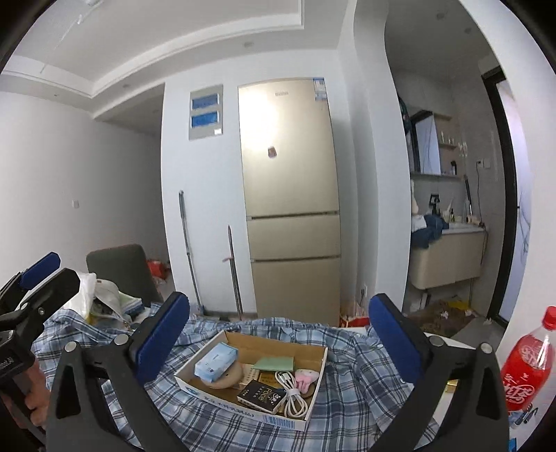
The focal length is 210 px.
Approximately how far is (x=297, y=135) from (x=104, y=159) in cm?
264.4

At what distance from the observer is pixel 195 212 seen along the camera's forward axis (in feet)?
5.726

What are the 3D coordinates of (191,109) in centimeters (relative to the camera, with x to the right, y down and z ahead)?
(-78.2, -111.3, 160.0)

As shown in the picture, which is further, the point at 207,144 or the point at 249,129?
the point at 207,144

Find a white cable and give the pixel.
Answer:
[292,393]

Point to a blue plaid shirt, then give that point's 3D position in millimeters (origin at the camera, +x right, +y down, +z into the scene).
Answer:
(351, 376), at (135, 261, 307)

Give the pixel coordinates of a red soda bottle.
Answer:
[528,358]

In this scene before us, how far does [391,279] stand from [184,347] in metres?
1.275

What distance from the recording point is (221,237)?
5.753 ft

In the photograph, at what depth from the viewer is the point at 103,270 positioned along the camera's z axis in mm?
737

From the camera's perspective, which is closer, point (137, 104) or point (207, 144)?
point (207, 144)

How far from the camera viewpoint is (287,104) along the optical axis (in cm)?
106.1

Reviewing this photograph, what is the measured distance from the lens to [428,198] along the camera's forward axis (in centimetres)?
148.8

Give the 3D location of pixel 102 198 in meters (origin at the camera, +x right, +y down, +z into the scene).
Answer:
(-2.269, -0.434, 2.065)

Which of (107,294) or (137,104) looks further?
(137,104)

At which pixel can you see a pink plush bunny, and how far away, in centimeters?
[306,377], 31.0 centimeters

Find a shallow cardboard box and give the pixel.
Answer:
[243,405]

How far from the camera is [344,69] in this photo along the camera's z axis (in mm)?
1319

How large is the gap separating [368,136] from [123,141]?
3.179 m

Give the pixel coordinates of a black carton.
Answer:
(262,395)

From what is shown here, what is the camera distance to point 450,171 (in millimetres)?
1423

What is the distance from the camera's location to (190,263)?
5.963ft

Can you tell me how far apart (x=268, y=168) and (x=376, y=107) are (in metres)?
0.808
